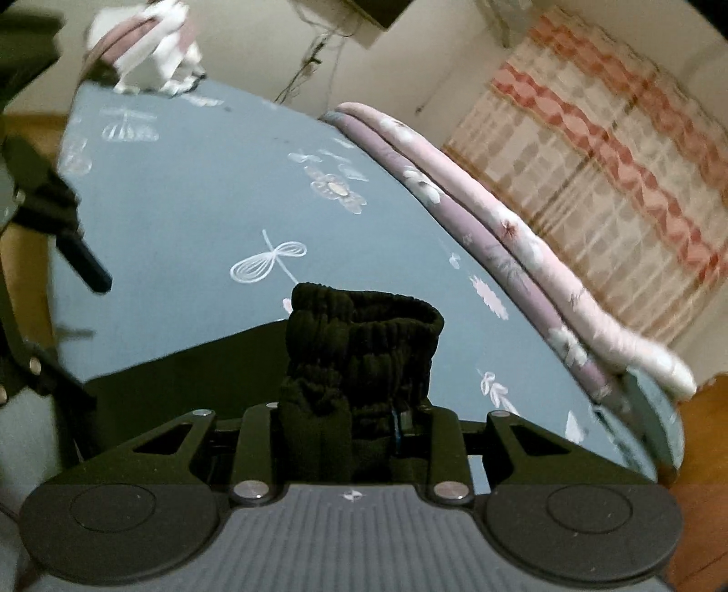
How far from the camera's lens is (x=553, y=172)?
2016 mm

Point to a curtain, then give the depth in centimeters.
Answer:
(592, 151), 180.3 centimeters

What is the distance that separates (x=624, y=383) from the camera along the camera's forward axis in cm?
82.3

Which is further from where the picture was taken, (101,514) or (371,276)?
(371,276)

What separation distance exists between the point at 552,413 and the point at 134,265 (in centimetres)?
74.5

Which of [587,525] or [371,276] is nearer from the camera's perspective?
[587,525]

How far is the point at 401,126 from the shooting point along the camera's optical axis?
1.290m

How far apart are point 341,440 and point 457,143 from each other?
2.894 m

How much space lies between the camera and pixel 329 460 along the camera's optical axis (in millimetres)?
92

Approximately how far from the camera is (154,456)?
6.1cm

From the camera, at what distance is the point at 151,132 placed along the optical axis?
1.476 ft

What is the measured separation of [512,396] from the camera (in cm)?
54.2

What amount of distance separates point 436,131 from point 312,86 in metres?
1.263

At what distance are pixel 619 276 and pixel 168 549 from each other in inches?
101.97

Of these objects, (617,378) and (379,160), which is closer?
(617,378)

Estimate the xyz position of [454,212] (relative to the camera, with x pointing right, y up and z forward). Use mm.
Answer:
(347, 360, 1120)

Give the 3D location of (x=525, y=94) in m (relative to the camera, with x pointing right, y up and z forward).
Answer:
(1.346, 1.745, 2.013)

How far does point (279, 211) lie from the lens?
501 millimetres
